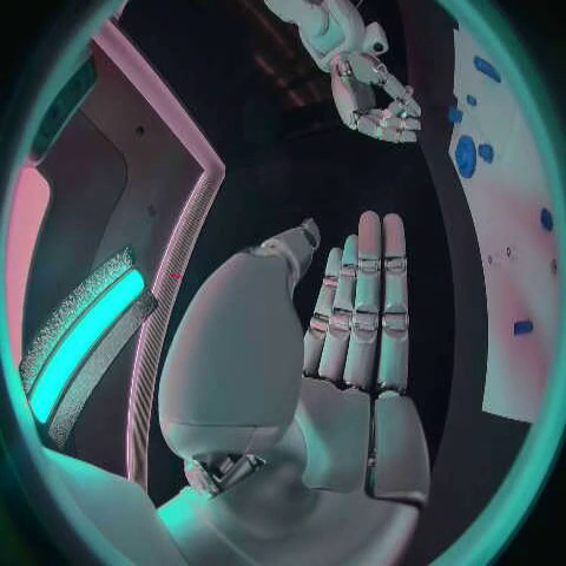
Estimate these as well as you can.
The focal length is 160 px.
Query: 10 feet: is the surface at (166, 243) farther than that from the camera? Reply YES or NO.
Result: NO
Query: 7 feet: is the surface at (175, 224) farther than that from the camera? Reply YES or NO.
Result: NO
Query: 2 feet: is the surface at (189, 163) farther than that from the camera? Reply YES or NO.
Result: YES
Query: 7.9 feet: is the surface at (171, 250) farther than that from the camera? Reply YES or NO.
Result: NO
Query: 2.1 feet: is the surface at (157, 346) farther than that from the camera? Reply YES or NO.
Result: YES
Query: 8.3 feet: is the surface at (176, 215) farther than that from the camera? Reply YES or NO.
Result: NO
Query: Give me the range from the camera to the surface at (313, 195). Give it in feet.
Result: Around 3.2 feet
